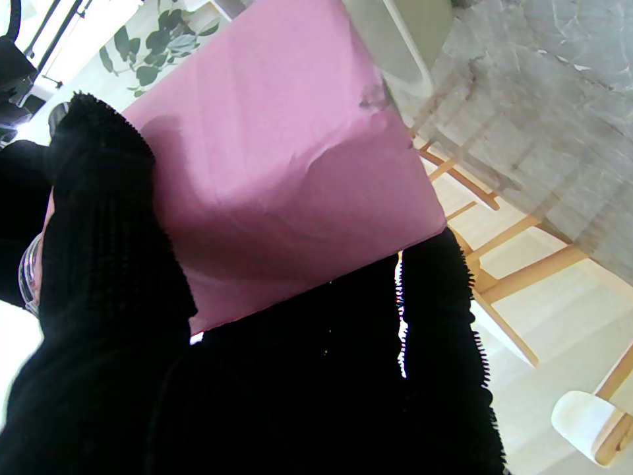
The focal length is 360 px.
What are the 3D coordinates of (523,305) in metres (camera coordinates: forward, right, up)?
(0.391, 0.211, -0.069)

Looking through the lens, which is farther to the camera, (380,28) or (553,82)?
(380,28)

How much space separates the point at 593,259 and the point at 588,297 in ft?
0.134

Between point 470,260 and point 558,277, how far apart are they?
3.26 inches

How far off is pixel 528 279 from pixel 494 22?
0.280m

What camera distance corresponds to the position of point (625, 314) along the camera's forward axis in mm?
362

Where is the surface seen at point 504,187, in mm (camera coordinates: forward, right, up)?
(428, 209, 56)

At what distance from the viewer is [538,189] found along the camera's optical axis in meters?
0.357

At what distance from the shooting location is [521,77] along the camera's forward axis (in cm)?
23.5

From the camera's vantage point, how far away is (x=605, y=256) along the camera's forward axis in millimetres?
362

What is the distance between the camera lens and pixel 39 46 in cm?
105.0

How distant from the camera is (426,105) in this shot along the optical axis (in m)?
0.416

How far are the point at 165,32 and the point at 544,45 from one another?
1006 mm

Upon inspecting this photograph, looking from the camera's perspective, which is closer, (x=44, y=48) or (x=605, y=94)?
(x=605, y=94)

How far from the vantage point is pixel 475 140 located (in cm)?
38.6

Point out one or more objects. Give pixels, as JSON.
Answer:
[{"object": "tray", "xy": [400, 39]}, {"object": "pink container", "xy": [275, 164]}]

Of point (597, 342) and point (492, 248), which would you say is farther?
point (492, 248)

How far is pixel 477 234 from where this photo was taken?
44.9 centimetres
